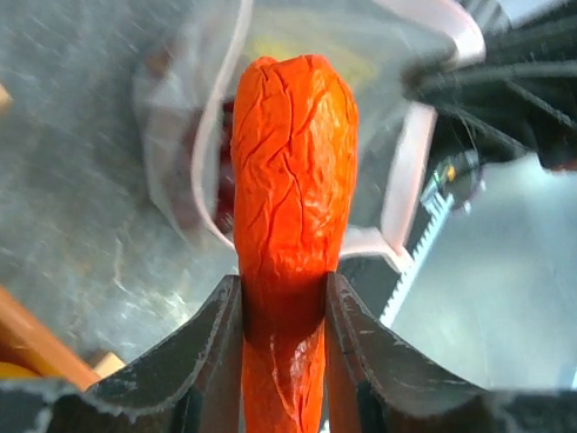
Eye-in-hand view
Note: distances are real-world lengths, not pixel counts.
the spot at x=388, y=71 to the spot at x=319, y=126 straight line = 92 millimetres
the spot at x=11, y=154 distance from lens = 351 millimetres
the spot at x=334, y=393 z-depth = 101 millimetres
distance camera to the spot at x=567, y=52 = 180 millimetres
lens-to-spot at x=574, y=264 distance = 758 millimetres
